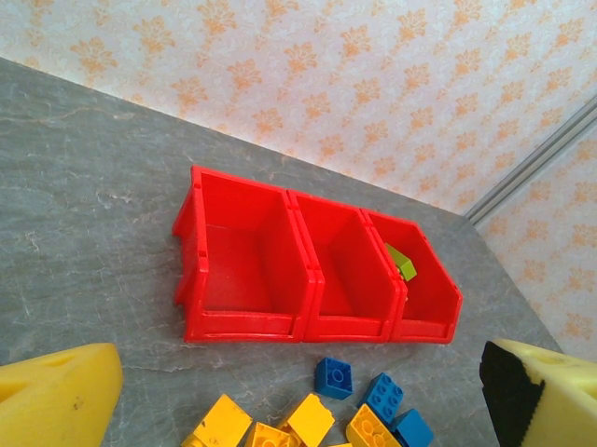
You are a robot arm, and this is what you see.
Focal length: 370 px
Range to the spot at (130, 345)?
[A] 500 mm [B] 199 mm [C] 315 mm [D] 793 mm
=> C
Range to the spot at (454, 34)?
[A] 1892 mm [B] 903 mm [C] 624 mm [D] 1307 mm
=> C
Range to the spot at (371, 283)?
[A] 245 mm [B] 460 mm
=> B
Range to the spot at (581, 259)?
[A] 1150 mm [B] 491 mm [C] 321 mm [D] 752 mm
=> D
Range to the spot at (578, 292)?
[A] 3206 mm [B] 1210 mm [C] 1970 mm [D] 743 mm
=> D
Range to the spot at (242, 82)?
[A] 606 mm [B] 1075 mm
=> A
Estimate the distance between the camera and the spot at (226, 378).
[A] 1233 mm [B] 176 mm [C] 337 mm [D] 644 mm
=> C
